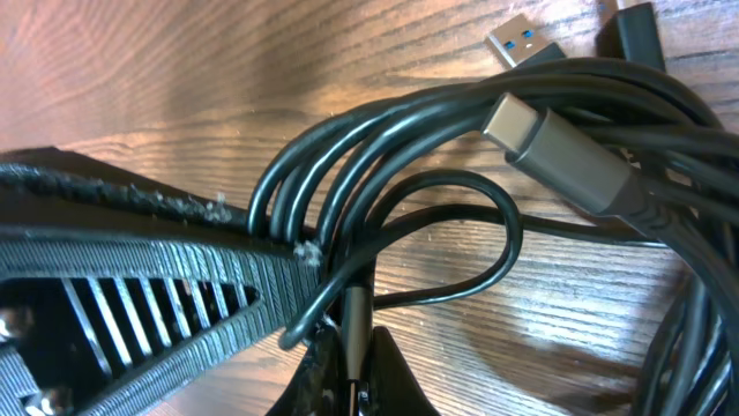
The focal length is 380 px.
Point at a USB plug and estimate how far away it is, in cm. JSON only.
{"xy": [516, 42], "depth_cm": 11.6}
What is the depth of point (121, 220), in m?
0.078
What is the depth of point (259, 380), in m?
0.273
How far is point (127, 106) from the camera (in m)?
0.284
